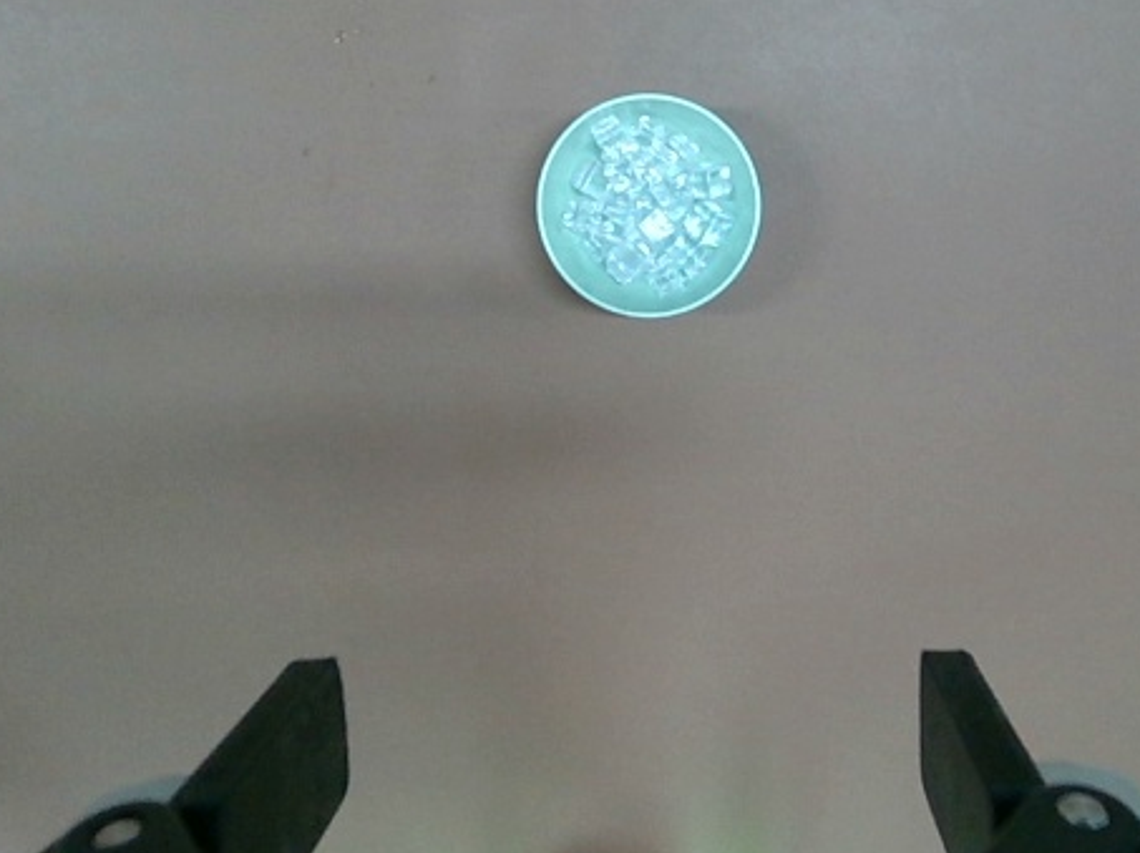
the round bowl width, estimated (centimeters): 13.6
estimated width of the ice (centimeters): 10.3
